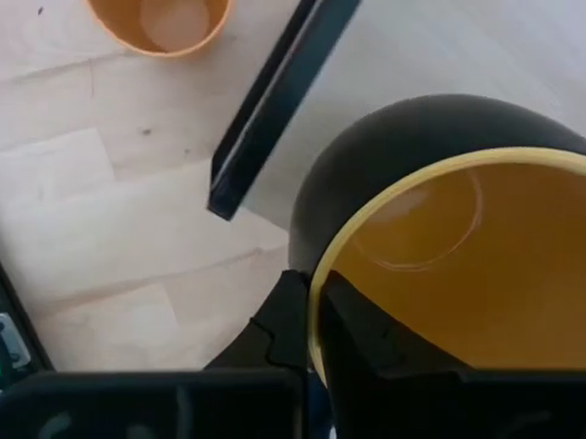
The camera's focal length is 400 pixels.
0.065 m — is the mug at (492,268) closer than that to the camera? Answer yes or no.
No.
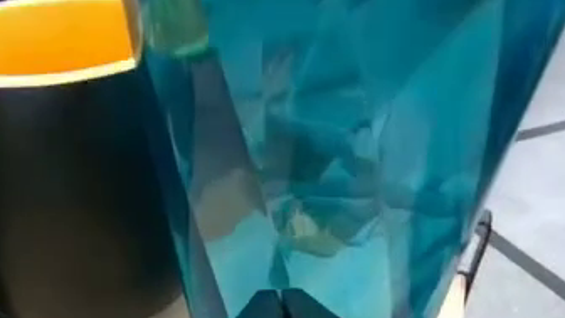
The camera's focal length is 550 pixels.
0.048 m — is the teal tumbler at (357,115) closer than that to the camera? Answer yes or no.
No.
